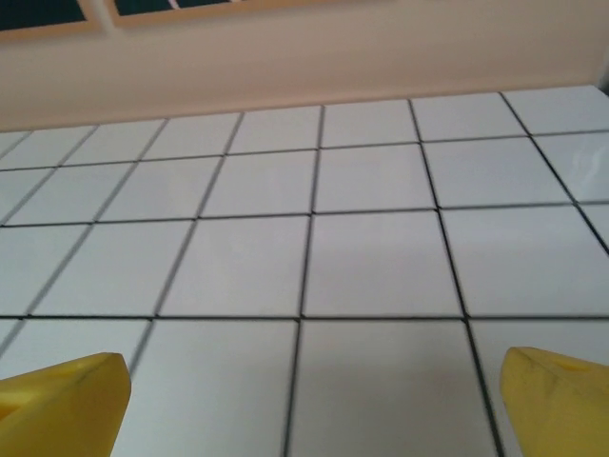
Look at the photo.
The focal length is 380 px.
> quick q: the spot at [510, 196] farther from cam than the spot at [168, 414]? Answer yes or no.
Yes
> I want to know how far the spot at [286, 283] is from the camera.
26.0 centimeters
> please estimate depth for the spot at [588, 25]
41.0 centimeters
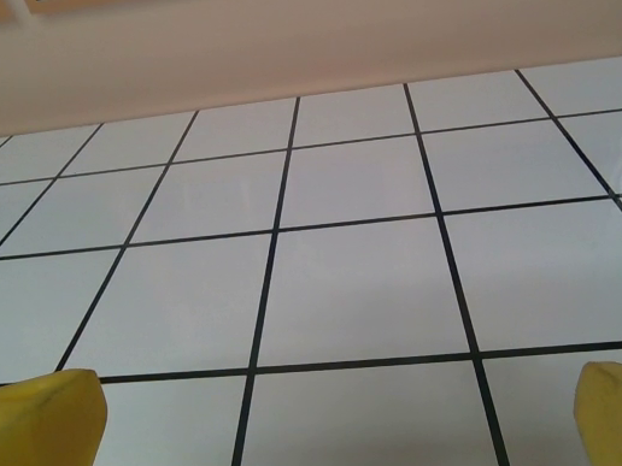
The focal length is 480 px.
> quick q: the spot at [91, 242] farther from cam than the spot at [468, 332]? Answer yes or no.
Yes
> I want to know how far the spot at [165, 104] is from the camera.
50.6 centimeters
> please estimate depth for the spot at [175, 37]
46.2 centimeters
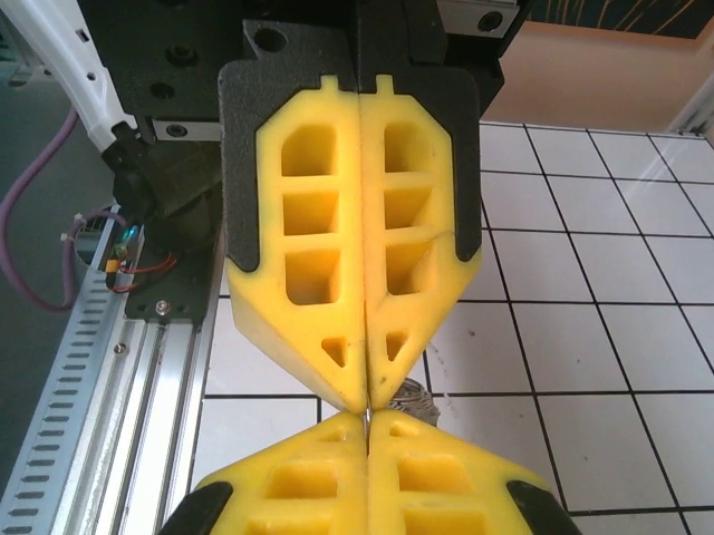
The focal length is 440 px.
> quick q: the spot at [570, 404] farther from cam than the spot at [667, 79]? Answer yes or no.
No
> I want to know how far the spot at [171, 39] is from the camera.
9.2 centimeters
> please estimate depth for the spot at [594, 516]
35.5 centimeters
